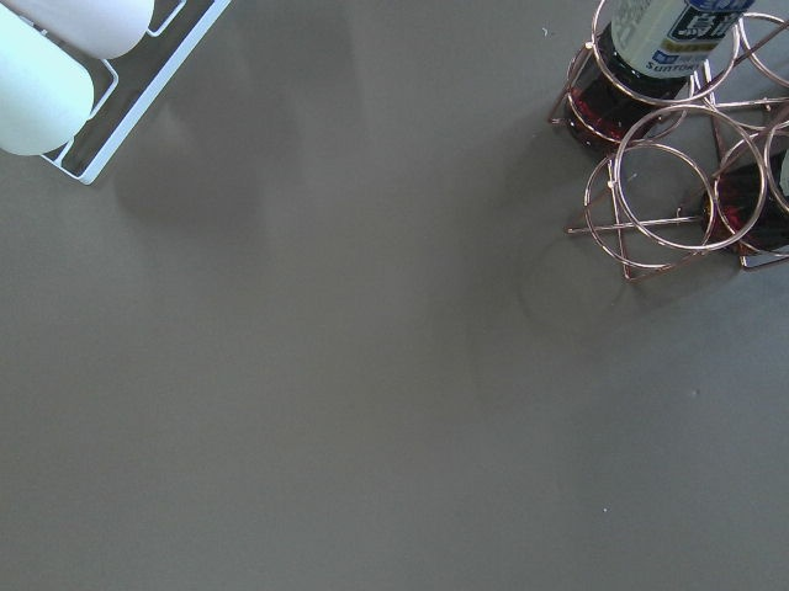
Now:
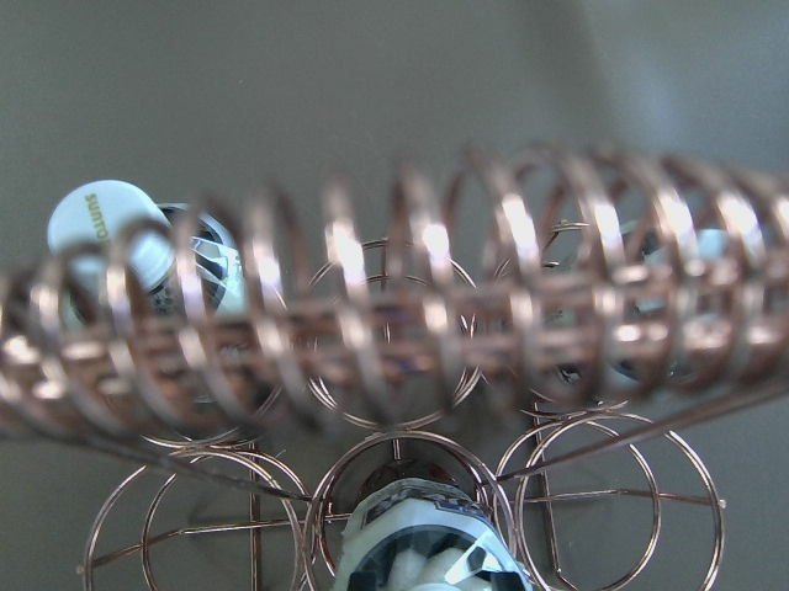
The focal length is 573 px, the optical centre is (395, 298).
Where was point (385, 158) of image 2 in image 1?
out of view
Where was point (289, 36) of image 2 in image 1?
out of view
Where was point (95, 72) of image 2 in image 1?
out of view
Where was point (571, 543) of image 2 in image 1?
out of view
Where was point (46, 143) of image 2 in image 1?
out of view
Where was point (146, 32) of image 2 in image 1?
out of view
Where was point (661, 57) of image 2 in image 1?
out of view
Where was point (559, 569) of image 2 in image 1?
out of view
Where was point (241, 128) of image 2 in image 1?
out of view
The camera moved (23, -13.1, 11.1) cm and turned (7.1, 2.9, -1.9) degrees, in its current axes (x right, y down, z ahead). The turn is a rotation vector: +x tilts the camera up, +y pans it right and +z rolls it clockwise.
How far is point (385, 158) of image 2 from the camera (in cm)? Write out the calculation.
Same point in image 1: out of view, so can't triangulate
Depth by eye ~ 40.0 cm
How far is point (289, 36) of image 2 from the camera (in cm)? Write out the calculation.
Same point in image 1: out of view, so can't triangulate
Depth by eye ~ 42.3 cm
